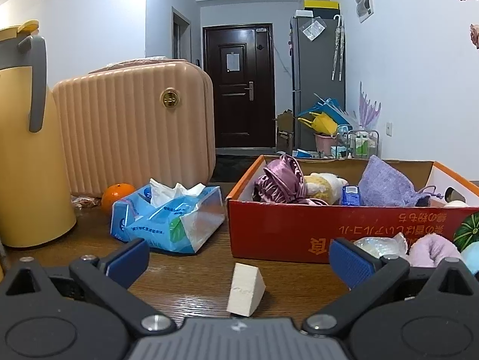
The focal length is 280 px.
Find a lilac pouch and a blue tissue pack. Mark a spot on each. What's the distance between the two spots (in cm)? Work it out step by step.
Lilac pouch: at (387, 183), depth ≈ 33.8 cm
Blue tissue pack: at (170, 217), depth ≈ 32.5 cm
Gap across the image ≈ 28.0 cm
Depth gap = 33.8 - 32.5 = 1.3 cm
Straight-line distance = √(gap across the image² + depth gap²) = √(28.0² + 1.3²) = 28.0 cm
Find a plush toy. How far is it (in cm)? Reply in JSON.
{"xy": [323, 183], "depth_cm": 38.8}
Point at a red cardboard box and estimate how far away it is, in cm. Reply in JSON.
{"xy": [280, 232], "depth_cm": 28.7}
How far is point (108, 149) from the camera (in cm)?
44.7
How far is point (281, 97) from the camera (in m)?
4.53
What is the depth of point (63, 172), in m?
0.36
